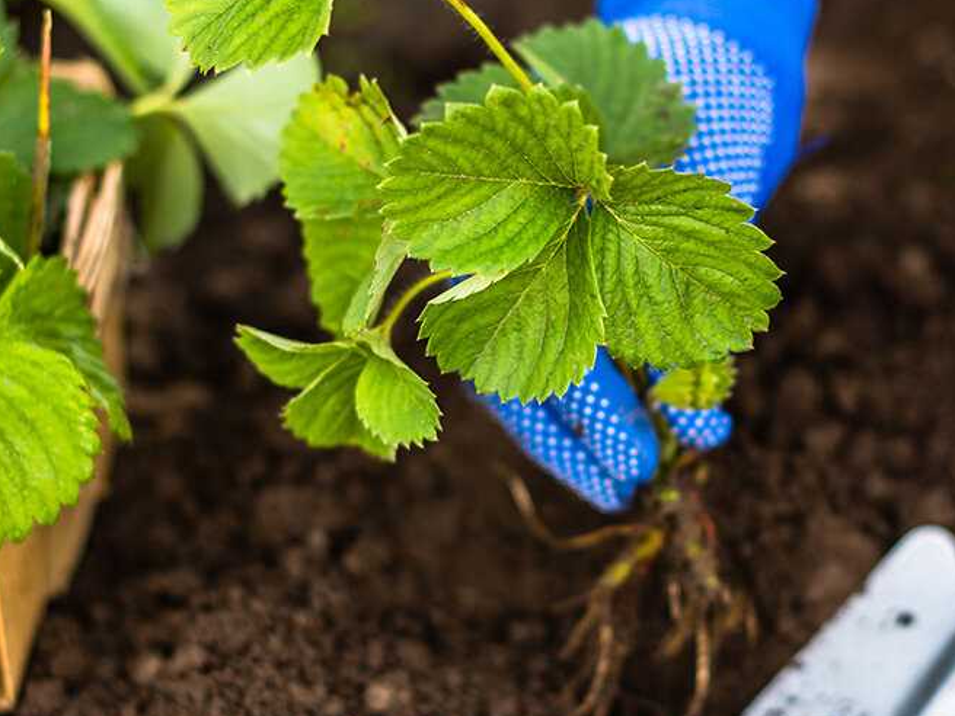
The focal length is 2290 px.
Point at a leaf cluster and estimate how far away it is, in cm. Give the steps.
Location: (511, 236)
Edge pixels: (240, 332), (751, 210)
Span in the image = √((751 − 240)² + (332 − 210)²) = 525 px
Real span ≈ 16.9 cm
Distance from the camera = focal length × real span / span in the image = 2290 × 16.9 / 525 = 73.7 cm
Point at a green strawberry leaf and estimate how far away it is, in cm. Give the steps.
Location: (599, 90)
Edge pixels: (438, 88), (692, 114)
Span in the image = √((692 − 438)² + (114 − 88)²) = 255 px
Real span ≈ 9.1 cm
Distance from the camera = focal length × real span / span in the image = 2290 × 9.1 / 255 = 81.7 cm
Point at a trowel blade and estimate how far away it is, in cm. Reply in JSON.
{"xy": [868, 652], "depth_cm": 90.7}
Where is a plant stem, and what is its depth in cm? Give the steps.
Location: (42, 138)
Edge pixels: (34, 255), (48, 10)
Span in the image = √((48 − 34)² + (255 − 10)²) = 245 px
Real span ≈ 8.7 cm
Distance from the camera = focal length × real span / span in the image = 2290 × 8.7 / 245 = 81.3 cm
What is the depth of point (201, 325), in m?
1.078
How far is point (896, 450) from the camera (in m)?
0.975
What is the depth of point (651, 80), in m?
0.820
